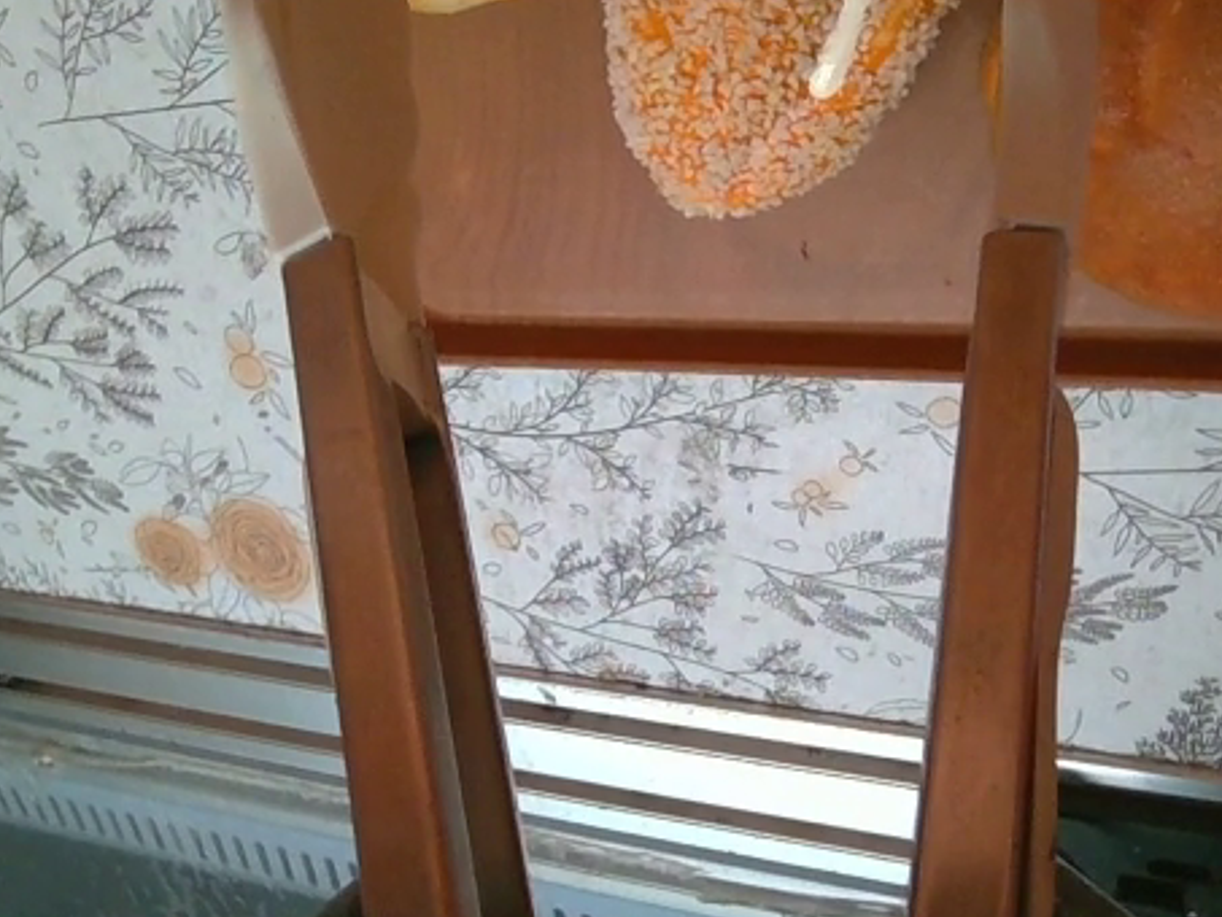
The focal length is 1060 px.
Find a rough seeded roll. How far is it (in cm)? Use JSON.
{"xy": [767, 31], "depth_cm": 17.7}
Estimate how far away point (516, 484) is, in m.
0.305
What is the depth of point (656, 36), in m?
0.184
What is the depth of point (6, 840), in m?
0.487
